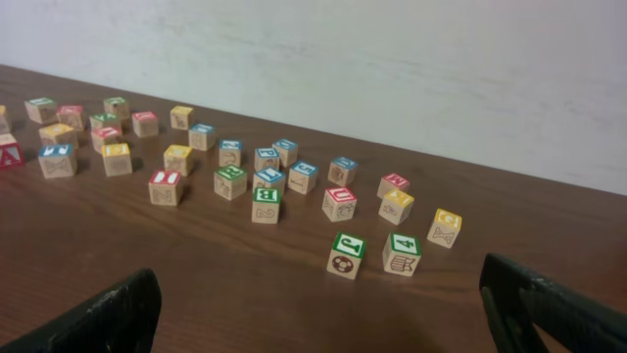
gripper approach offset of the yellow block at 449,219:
0.25 m
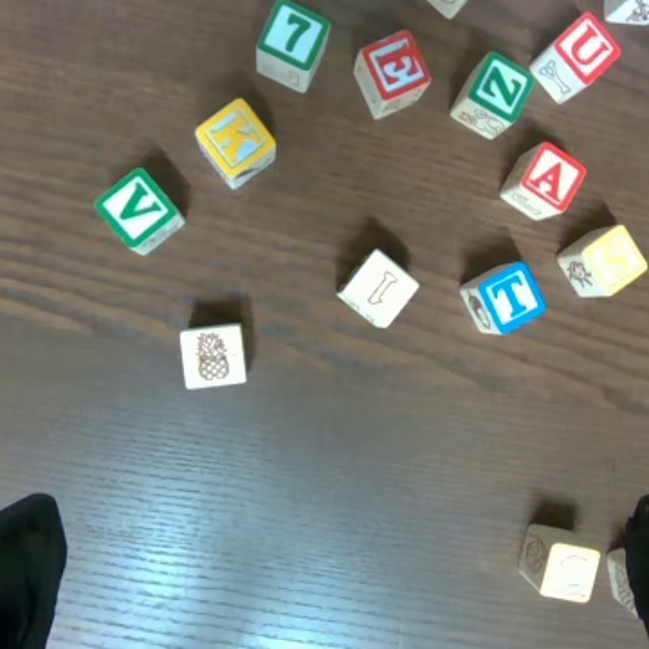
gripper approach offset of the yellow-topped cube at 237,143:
0.23 m
